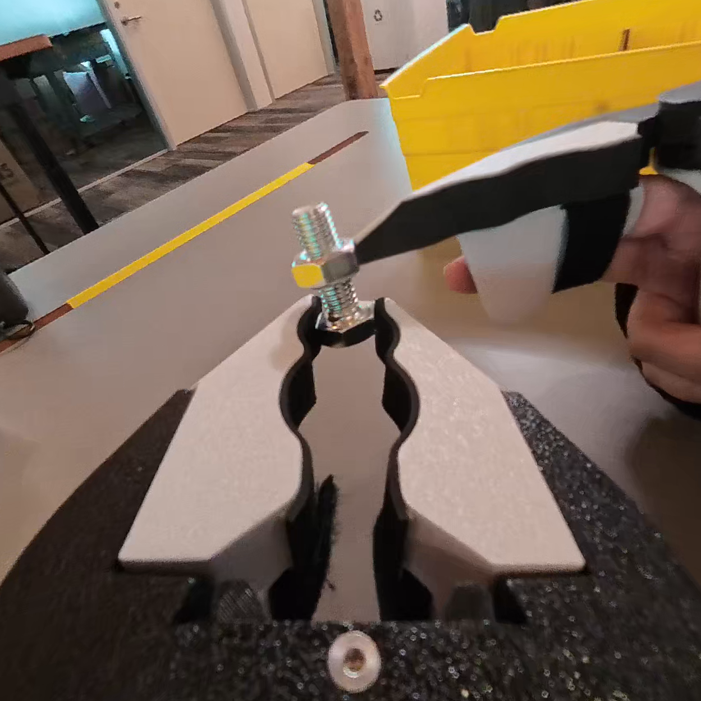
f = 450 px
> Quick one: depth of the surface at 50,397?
30.5 cm
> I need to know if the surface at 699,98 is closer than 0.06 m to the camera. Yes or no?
no
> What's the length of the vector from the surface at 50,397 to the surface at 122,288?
13.7 cm
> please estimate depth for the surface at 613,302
25.2 cm
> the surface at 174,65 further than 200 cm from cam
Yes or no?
yes
